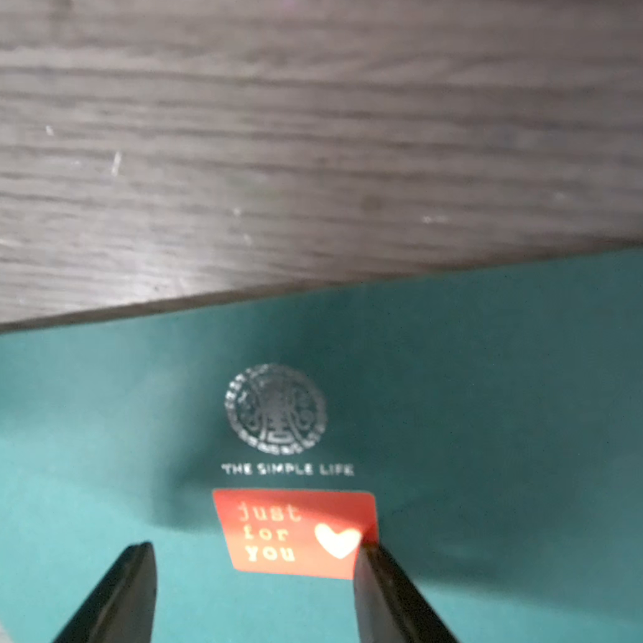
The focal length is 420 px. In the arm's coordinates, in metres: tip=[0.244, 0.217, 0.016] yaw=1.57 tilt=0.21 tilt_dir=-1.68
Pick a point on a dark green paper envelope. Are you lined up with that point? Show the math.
Dark green paper envelope: at (605, 426)
Spot straight below the gripper: (273, 546)
Offset right in the image ≈ 0.058 m
Offset up in the image ≈ 0.040 m
Image right, in the arm's axes = (cos(yaw), sin(yaw)) = (cos(1.57), sin(1.57)) = (0.001, 1.000)
Image up, in the arm's axes = (-sin(yaw), cos(yaw)) = (-1.000, 0.001)
Move = offset right × image right + offset up × image up = 0.058 × (0.001, 1.000) + 0.040 × (-1.000, 0.001) = (-0.040, 0.058) m
Target = tip + move = (0.244, 0.217) + (-0.040, 0.058) = (0.204, 0.275) m
Length of the move = √((-0.040)² + 0.058²) = 0.070 m
Lined up (within 0.02 m)? 0.070 ≥ 0.02, so no
